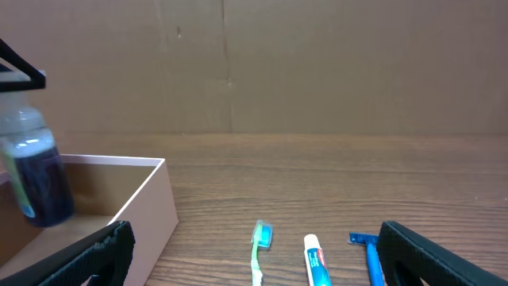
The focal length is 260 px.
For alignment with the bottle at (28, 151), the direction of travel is left.
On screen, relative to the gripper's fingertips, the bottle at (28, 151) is higher.
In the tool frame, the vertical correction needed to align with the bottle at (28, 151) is 2 inches down.
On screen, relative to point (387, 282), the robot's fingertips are higher.
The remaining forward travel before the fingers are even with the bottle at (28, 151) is 6 inches.
